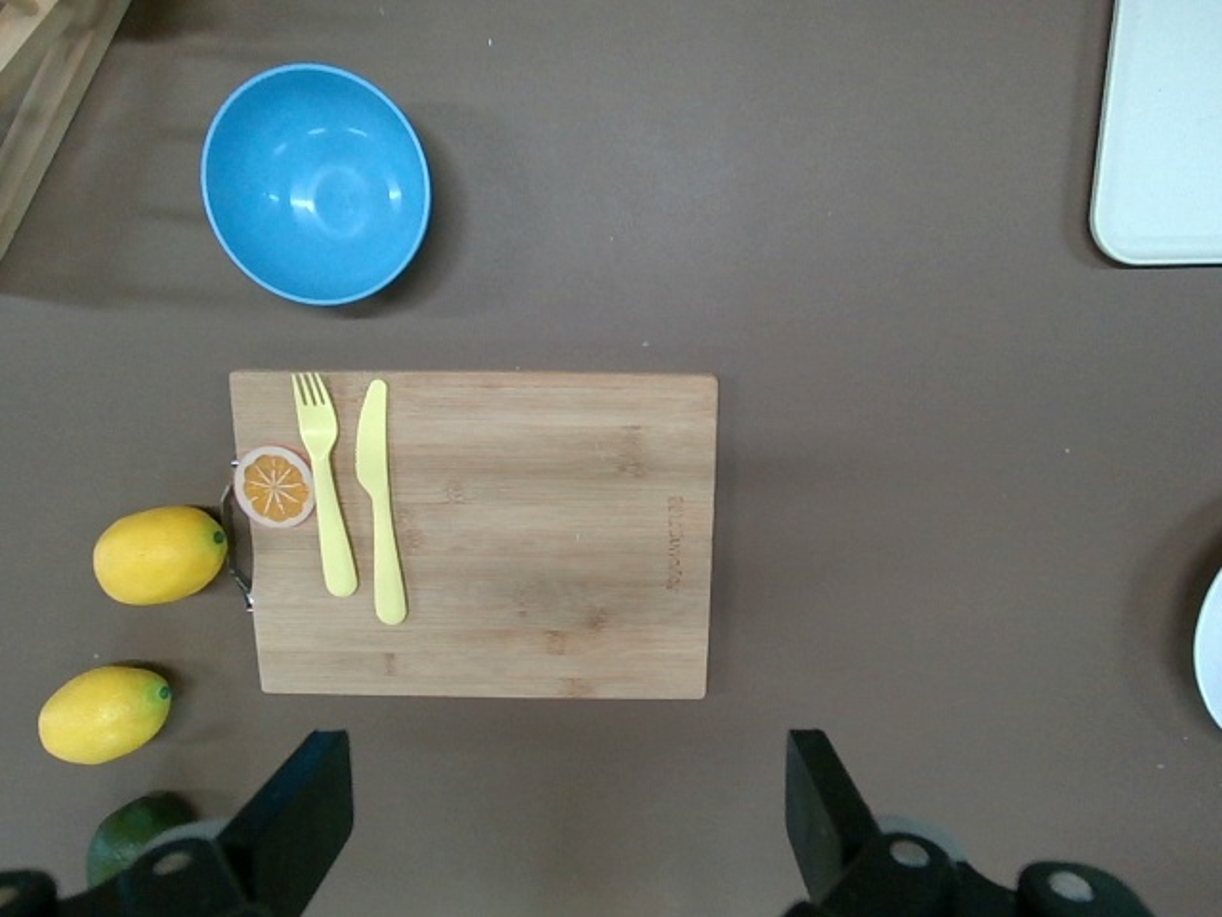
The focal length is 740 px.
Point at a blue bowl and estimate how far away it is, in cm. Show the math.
Location: (312, 170)
Edges: (236, 263), (394, 105)
Size in pixels = √((394 − 236)² + (263 − 105)²) = 223 px
Real size ≈ 13.3 cm
Depth = focal length × real size ÷ size in pixels = 740 × 13.3 ÷ 223 = 44.1 cm
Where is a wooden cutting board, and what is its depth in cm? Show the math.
Location: (554, 491)
Edges: (252, 530), (711, 537)
Size in pixels = √((711 − 252)² + (537 − 530)²) = 459 px
Real size ≈ 32.1 cm
Depth = focal length × real size ÷ size in pixels = 740 × 32.1 ÷ 459 = 51.8 cm
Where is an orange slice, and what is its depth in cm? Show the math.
Location: (273, 482)
Edges: (273, 446), (273, 526)
Size in pixels = 526 − 446 = 80 px
Real size ≈ 5.6 cm
Depth = focal length × real size ÷ size in pixels = 740 × 5.6 ÷ 80 = 51.8 cm
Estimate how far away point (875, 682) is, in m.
0.555
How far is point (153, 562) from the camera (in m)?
0.478
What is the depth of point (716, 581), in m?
0.538
